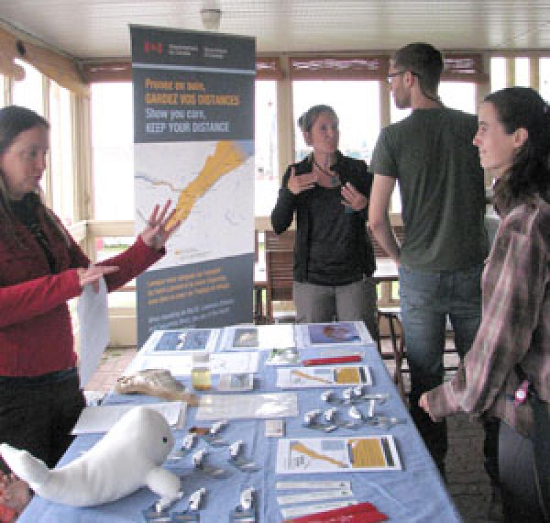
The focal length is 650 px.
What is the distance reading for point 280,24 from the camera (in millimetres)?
4488

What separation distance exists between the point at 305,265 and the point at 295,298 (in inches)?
6.8

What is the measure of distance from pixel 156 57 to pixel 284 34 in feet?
6.10

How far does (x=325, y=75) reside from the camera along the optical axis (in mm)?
5582

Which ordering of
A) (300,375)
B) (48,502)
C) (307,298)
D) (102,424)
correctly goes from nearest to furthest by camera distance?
(48,502)
(102,424)
(300,375)
(307,298)

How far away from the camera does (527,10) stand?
4.20 meters

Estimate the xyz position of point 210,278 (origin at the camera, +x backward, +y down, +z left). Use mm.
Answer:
(-3605, 93, 357)

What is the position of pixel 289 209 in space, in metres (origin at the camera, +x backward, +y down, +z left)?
(-2.98, -0.24, -0.07)

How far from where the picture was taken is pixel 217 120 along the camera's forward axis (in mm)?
3539

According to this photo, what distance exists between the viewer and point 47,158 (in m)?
4.99

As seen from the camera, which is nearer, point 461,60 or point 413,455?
point 413,455

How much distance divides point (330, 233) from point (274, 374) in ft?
3.42

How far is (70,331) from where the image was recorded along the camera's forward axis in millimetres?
1928

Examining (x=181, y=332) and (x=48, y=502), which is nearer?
(x=48, y=502)

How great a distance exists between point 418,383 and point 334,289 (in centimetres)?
61

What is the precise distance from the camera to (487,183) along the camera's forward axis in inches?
228

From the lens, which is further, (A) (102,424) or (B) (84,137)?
(B) (84,137)

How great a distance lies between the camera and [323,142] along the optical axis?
2.96 m

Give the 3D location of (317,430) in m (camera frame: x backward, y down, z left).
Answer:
(-1.62, 0.42, -0.10)

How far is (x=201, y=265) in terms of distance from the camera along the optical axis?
355 cm

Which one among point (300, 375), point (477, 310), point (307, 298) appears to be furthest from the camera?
point (307, 298)

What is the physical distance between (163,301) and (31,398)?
1699mm

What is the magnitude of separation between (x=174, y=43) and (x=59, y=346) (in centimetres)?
200
